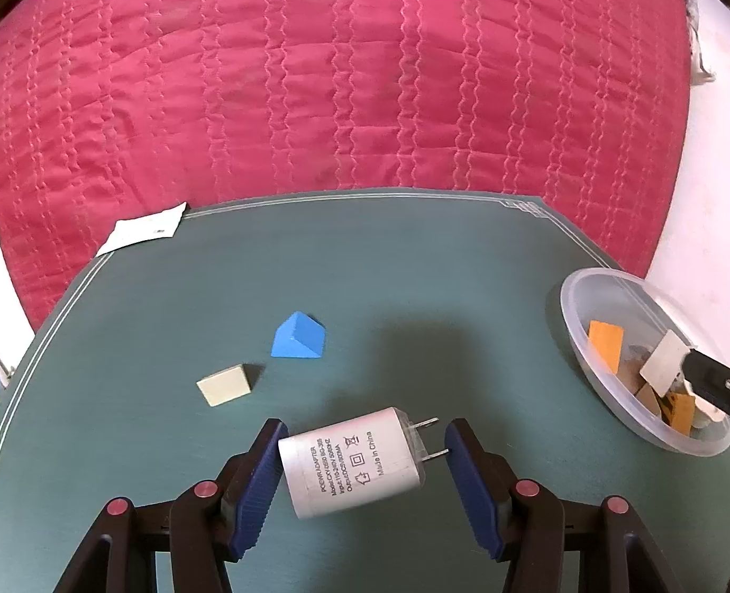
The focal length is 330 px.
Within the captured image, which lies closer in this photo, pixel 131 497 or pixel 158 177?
pixel 131 497

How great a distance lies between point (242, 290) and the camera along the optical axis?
0.970ft

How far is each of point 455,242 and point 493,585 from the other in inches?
13.47

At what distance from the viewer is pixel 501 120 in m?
0.47

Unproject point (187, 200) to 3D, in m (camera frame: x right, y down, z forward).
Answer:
(-0.296, -0.169, 0.476)

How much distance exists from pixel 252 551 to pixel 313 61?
0.56m

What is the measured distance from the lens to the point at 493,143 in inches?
19.58

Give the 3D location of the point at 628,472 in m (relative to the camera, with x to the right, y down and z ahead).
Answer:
(0.180, 0.111, 0.142)

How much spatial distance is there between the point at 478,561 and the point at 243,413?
164 mm

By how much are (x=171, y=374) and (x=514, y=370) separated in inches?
10.20

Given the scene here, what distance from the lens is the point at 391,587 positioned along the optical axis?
107mm

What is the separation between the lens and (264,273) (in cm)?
31.7

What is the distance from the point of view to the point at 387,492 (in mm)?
90

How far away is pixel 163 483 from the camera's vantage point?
0.14m

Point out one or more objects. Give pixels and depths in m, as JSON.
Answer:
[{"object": "white power adapter", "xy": [350, 462], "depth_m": 0.094}, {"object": "green tabletop", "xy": [421, 294], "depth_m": 0.290}]

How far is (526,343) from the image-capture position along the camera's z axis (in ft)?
0.79

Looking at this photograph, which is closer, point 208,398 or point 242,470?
point 242,470

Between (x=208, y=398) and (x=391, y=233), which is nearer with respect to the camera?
(x=208, y=398)
